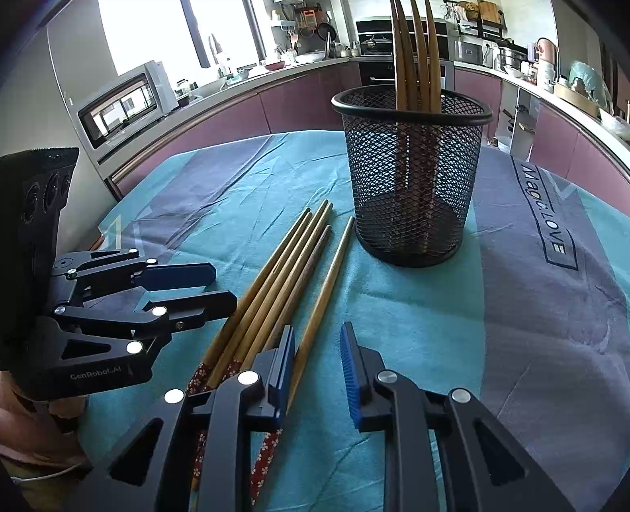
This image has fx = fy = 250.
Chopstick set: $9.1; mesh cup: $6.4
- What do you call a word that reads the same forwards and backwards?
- A word that reads the same in both directions is called a palindrome.
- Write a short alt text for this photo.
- Robot grippers reach over a blue tablecloth in a kitchen, with wooden chopsticks lying on it and a black mesh cup standing nearby.
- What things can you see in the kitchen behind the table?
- There are windows, pinkish cabinets, pale countertops, a built-in oven, a white appliance with a dark glass front, and assorted pots and dishes.
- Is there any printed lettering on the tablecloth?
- Yes, there is lettering printed on a grey part of the cloth.
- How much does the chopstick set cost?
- $9.1
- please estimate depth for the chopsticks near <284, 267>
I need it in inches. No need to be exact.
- 6 inches
